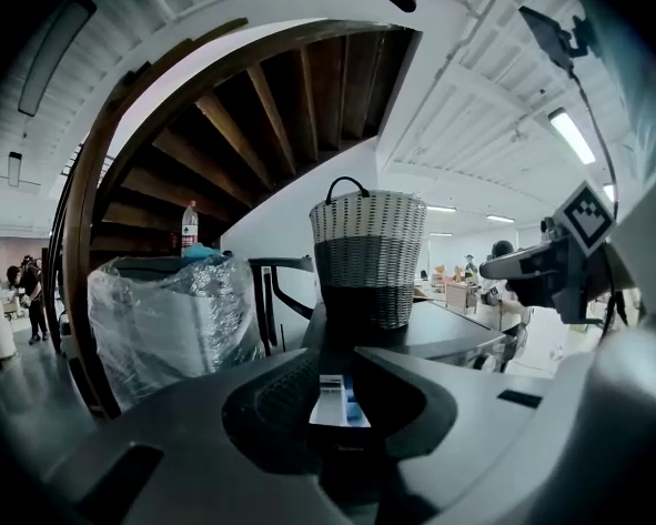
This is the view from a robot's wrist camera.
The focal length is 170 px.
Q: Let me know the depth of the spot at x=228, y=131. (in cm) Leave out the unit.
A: 76.6
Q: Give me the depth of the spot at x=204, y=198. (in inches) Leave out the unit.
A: 46.9
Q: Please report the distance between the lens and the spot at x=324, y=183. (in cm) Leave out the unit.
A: 168.2
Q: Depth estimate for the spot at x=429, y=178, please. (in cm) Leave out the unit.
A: 241.8
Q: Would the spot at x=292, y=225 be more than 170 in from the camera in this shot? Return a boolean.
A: false
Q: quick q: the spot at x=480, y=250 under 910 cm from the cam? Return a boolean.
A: true
